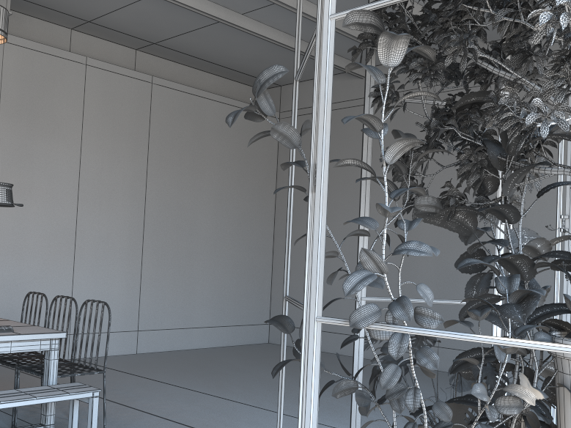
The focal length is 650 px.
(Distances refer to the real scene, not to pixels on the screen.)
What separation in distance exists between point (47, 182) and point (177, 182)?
1936 millimetres

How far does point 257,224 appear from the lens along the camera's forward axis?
10637mm

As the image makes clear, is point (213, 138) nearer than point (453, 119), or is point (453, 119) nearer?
point (453, 119)

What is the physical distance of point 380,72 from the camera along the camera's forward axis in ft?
6.99

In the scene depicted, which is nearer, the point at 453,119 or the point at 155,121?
the point at 453,119

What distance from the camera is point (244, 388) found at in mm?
6782

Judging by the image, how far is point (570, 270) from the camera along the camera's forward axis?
2.59m

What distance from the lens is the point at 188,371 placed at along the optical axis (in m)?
7.72

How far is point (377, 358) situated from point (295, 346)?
376 millimetres

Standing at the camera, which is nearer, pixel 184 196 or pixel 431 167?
pixel 431 167

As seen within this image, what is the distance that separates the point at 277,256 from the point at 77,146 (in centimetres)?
379

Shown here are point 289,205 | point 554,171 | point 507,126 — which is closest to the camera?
point 507,126

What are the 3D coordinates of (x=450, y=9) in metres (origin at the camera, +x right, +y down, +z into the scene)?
(0.68, -0.84, 2.67)

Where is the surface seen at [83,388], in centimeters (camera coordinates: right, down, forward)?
(-128, 111, 416)

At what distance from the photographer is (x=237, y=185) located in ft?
33.9

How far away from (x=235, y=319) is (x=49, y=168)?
12.2 ft

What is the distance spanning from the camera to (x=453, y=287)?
8.46 metres

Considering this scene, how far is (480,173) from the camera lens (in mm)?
2793

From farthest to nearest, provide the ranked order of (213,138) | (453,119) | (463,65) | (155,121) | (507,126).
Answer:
(213,138) → (155,121) → (453,119) → (463,65) → (507,126)

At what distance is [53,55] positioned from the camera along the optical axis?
27.0 ft

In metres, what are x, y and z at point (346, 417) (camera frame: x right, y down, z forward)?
(0.54, 1.80, 5.66)

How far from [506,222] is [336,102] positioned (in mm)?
7512

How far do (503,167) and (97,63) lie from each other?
22.7ft
